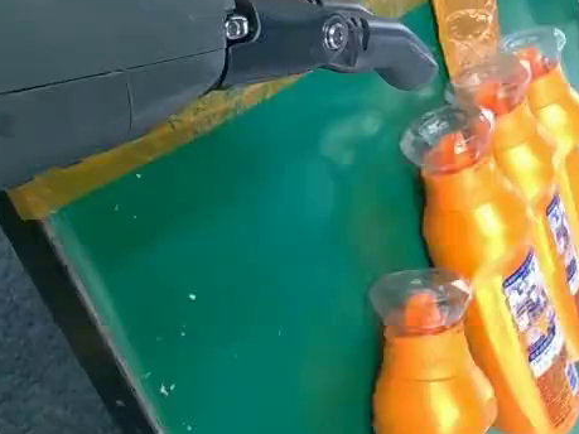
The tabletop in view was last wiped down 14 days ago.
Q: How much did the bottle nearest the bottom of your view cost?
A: Can't tell from the photo
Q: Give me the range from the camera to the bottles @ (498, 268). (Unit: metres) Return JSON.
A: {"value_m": 0.372}
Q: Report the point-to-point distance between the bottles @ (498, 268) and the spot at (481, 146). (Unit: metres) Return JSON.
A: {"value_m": 0.085}
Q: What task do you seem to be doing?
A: Handling or arranging bottles
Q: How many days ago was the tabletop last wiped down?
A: 14 days ago
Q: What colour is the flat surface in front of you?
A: The surface is green.
